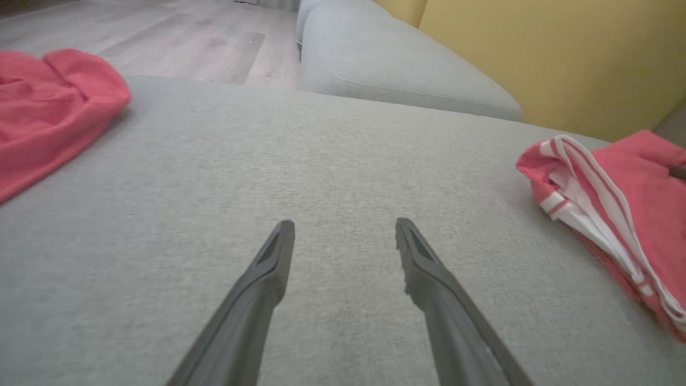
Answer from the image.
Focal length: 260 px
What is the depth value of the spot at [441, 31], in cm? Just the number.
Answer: 118.9
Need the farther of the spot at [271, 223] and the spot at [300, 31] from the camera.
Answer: spot at [300, 31]
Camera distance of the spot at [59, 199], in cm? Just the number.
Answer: 16.3
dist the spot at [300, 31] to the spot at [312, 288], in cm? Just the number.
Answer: 177.1
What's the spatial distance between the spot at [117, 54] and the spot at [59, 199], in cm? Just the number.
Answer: 163.6
